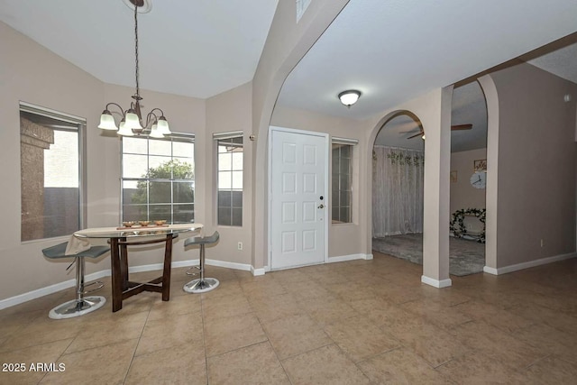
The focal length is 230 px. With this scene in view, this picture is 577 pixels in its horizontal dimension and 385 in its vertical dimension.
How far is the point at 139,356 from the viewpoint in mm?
1745

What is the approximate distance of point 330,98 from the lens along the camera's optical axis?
11.1ft

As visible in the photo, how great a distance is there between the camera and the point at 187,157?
384 cm

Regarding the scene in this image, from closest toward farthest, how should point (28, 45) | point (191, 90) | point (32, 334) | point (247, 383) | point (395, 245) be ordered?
point (247, 383) → point (32, 334) → point (28, 45) → point (191, 90) → point (395, 245)

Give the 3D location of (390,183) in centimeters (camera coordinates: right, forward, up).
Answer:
(294, 667, 26)

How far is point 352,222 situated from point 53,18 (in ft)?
15.4

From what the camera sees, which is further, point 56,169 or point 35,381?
point 56,169

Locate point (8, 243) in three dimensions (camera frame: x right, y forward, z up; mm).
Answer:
(-2954, 2451, -542)

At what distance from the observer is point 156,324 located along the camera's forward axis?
217 cm

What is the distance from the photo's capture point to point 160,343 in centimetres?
190

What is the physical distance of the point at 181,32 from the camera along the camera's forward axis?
2498 mm

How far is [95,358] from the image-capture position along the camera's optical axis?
5.65 feet

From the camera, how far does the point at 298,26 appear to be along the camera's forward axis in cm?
171

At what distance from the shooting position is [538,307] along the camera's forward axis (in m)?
2.49

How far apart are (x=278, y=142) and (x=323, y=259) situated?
2136 mm

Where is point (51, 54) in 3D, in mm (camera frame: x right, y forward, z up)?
(-2810, 2758, 1638)

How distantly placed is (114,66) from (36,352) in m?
3.13

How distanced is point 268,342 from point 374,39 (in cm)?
277

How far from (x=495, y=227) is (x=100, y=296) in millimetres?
5440

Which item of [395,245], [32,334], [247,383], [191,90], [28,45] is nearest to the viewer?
[247,383]

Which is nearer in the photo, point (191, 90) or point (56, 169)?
point (56, 169)

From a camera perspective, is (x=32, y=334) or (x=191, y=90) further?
(x=191, y=90)

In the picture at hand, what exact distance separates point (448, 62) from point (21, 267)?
507 cm
